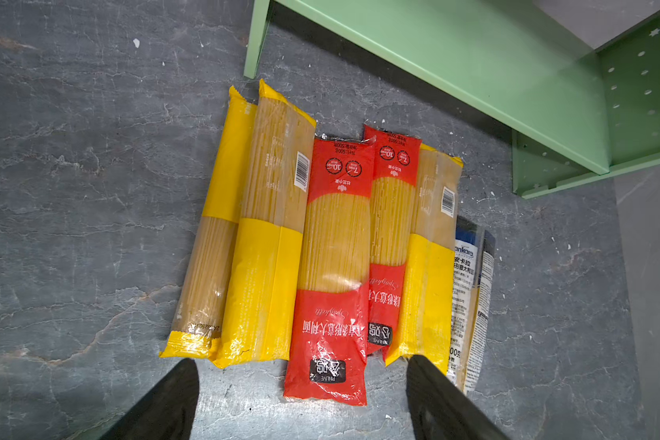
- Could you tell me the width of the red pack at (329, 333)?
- 7.8cm.
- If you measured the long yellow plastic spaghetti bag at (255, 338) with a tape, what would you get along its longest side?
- 25.3cm.
